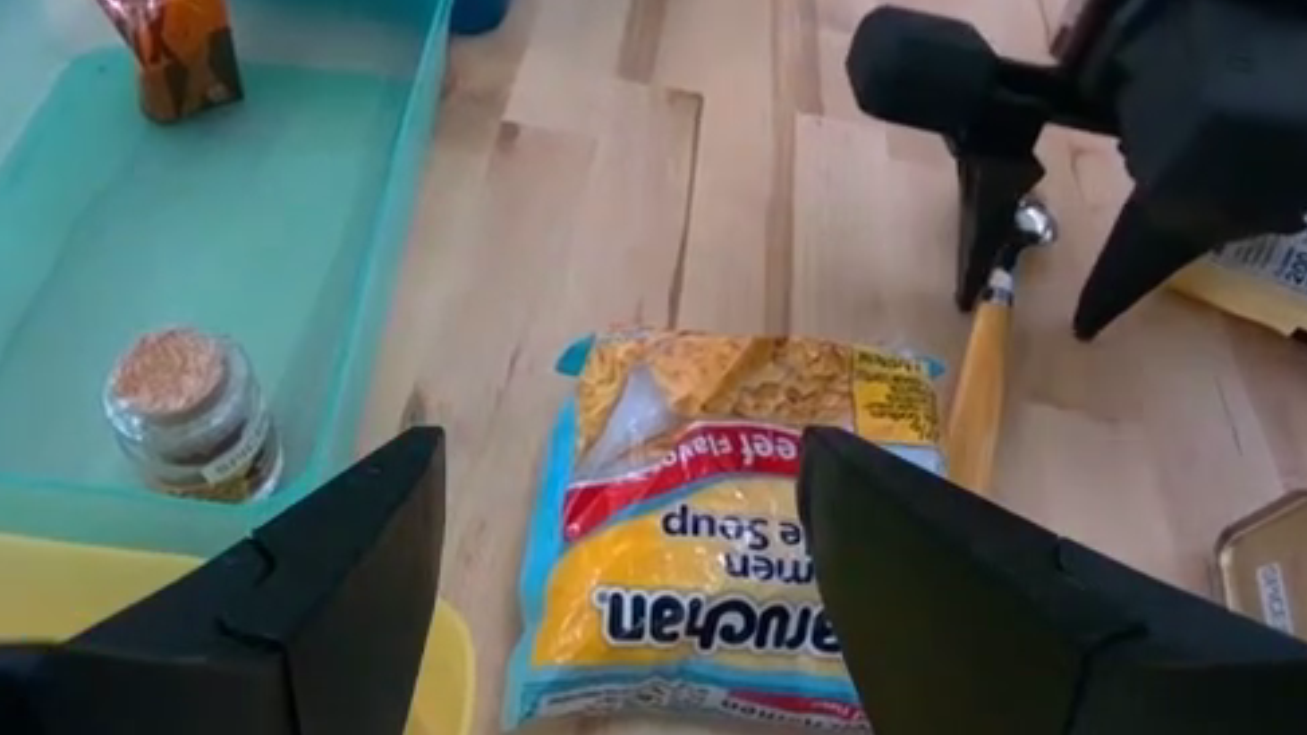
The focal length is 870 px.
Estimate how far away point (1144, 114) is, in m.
0.250
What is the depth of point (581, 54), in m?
0.424
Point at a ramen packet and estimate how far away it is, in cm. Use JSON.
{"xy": [669, 604], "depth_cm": 21.6}
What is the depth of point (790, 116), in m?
0.408
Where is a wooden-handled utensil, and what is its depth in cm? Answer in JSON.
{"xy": [975, 417], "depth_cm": 30.8}
